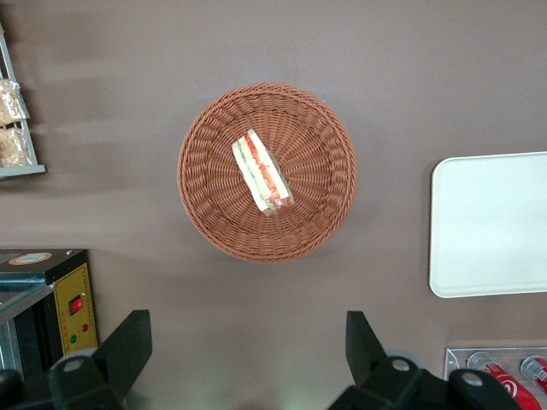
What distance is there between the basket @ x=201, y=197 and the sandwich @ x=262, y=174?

14.0 cm

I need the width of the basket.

29.1 cm

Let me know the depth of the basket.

57.4 cm

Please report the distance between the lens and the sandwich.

49.3 cm

